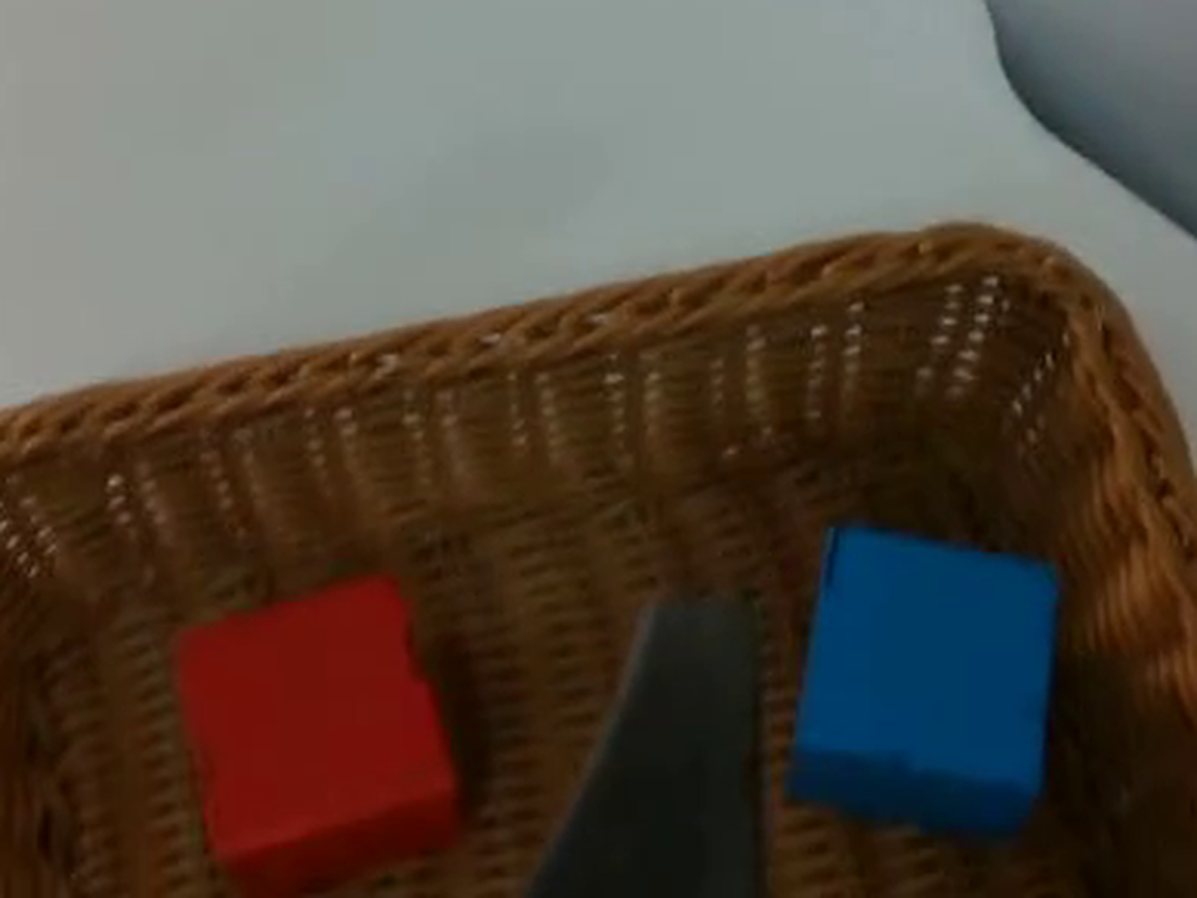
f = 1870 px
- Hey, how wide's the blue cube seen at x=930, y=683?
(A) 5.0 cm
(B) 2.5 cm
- A
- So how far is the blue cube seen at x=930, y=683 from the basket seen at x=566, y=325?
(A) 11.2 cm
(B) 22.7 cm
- A
